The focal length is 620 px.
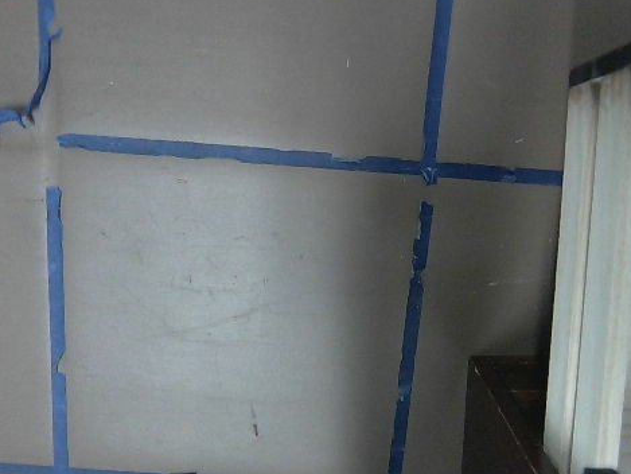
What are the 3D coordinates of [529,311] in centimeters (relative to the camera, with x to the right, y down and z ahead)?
(14.6, 5.1, 41.8)

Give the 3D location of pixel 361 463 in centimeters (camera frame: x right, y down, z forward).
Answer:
(3.3, 16.4, 44.4)

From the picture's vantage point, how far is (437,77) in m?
0.39

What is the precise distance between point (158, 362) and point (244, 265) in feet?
0.30

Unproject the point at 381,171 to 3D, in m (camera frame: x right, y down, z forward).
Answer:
(0.043, -0.042, 0.401)

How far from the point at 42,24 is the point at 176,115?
0.312 feet

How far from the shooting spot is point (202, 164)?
40.4 cm

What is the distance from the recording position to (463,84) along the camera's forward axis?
1.277 ft

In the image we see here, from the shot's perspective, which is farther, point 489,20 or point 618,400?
point 489,20

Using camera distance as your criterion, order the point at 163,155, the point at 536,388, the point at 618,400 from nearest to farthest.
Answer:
the point at 618,400
the point at 536,388
the point at 163,155

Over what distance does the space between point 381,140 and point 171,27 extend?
0.15m

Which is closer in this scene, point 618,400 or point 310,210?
point 618,400

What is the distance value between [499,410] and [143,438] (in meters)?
0.25

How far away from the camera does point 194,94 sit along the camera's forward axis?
395 mm

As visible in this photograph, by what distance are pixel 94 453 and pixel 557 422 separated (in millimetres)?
321

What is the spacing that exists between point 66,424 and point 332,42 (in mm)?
319

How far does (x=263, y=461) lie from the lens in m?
0.45

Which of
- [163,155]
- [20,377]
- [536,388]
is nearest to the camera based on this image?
[536,388]

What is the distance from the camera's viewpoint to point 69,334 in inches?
16.91

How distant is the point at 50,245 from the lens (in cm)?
41.7

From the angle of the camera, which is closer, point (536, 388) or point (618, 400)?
point (618, 400)

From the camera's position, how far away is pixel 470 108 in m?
0.39

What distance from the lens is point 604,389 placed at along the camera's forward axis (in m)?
0.26
